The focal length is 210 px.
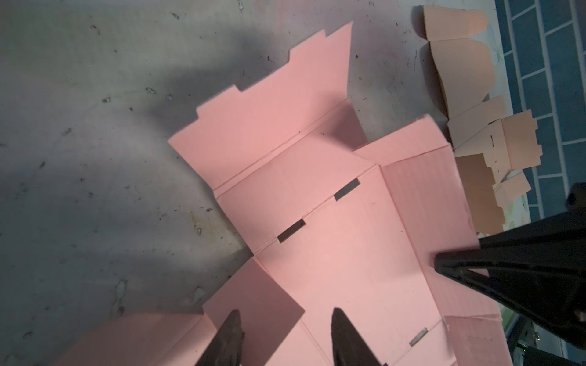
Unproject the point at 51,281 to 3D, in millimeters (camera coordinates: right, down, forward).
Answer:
(-105, 34, 92)

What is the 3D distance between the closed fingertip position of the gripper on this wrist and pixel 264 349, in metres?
0.014

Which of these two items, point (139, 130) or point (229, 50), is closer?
point (139, 130)

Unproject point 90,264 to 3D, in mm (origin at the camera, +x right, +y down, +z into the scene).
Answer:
(-94, 29, 99)

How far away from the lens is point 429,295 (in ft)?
0.574

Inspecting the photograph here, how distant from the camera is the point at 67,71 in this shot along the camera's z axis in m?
0.100

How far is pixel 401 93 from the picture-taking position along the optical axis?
9.40 inches

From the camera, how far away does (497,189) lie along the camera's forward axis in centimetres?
36.8

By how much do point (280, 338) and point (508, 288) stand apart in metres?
0.160

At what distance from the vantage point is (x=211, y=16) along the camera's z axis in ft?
0.447

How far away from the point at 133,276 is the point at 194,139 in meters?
0.074

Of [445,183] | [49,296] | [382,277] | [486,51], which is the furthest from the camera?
[486,51]

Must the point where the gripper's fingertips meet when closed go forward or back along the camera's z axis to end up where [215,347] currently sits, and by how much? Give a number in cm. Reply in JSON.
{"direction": "back", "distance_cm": 2.3}

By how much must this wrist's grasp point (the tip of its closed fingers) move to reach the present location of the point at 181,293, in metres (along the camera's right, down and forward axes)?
(-0.058, -0.002, 0.023)

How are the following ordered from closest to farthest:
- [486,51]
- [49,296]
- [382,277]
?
[49,296] → [382,277] → [486,51]

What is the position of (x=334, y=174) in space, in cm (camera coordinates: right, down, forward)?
(3.2, -1.6, 13.5)

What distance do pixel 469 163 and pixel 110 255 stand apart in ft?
1.139

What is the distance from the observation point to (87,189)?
0.330ft

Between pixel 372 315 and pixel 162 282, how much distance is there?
15.2 cm

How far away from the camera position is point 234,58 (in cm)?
14.2

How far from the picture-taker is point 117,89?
10.9cm

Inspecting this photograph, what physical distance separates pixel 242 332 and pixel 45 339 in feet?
0.282

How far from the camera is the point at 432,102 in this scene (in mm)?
274

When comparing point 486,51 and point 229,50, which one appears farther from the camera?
point 486,51

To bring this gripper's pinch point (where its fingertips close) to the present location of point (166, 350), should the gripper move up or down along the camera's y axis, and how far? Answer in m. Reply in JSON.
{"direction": "down", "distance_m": 0.025}

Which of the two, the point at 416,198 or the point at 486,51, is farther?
the point at 486,51

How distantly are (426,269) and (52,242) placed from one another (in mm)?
234
